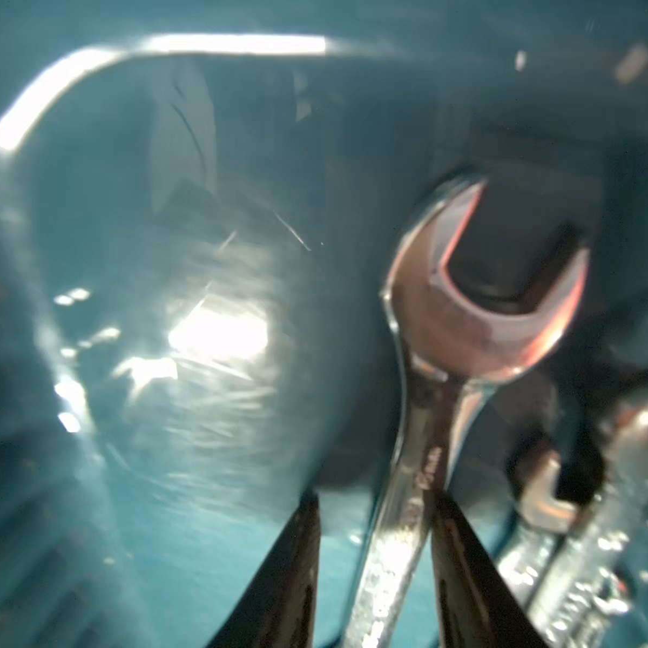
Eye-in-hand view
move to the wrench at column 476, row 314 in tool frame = 1.8 centimetres to the right, 5.9 centimetres up, 0.3 centimetres back
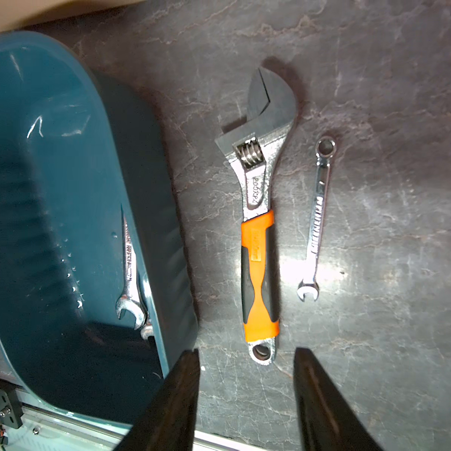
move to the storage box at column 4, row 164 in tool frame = 20.2 centimetres to the left, 3.4 centimetres up, 14.5 centimetres forward
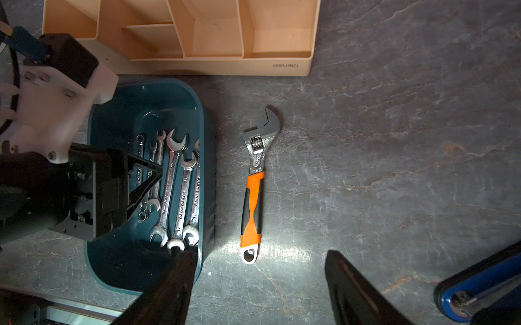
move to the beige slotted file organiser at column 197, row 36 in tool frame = 8.5 centimetres to the left, 11.7 centimetres up, 23.2 centimetres forward
